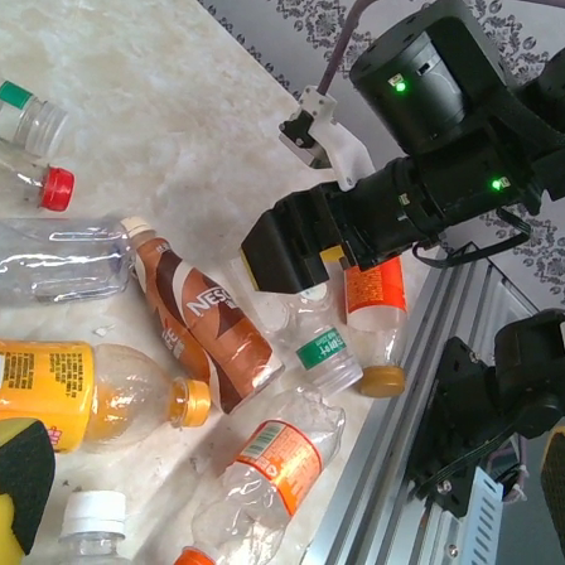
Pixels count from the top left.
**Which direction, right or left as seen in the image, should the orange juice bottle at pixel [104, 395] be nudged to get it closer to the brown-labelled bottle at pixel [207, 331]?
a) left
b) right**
b)

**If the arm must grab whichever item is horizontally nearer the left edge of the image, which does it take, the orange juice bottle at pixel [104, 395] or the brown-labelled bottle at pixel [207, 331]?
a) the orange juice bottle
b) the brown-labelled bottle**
a)

